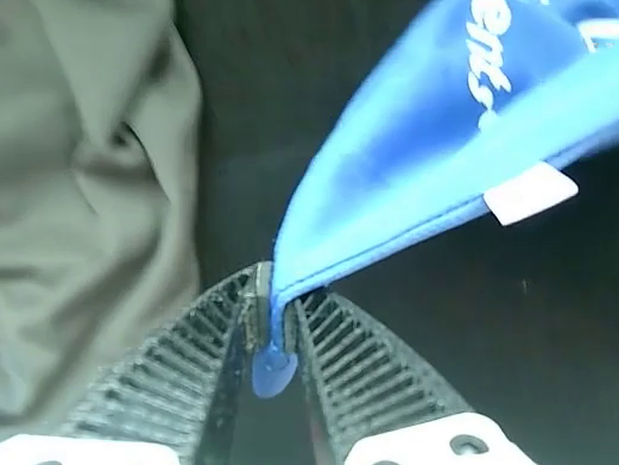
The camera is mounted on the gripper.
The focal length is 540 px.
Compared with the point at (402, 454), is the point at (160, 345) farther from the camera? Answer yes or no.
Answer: Yes
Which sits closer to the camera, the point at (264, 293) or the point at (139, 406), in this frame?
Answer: point at (139, 406)
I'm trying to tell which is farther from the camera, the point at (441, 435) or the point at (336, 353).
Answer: point at (336, 353)
